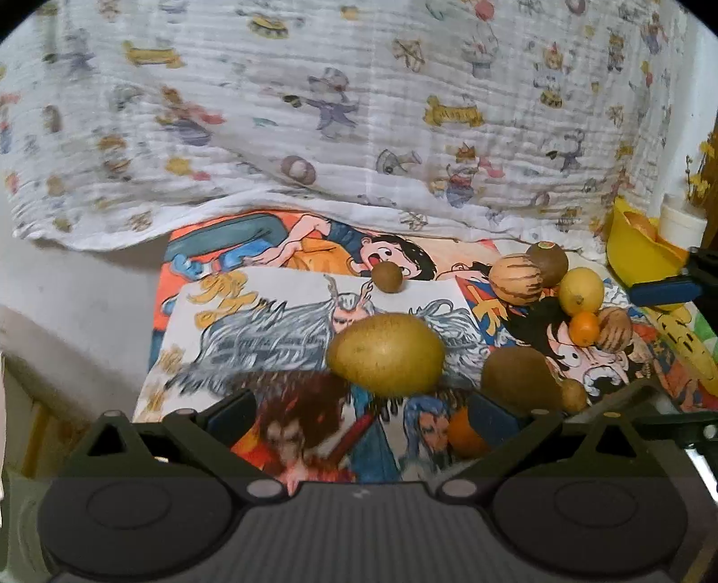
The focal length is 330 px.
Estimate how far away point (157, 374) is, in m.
0.18
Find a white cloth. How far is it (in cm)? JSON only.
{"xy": [359, 112], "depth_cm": 27.8}
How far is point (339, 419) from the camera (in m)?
0.19
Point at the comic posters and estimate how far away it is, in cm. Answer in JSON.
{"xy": [278, 323], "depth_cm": 24.4}
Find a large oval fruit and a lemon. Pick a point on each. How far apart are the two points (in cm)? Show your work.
Large oval fruit: at (386, 361), depth ≈ 19.1 cm
Lemon: at (581, 290), depth ≈ 28.1 cm
Gap across the image ≈ 21.2 cm
Depth gap = 28.1 - 19.1 = 9.0 cm
Total distance = √(gap across the image² + depth gap²) = √(21.2² + 9.0²) = 23.0 cm
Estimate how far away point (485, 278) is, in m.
0.34
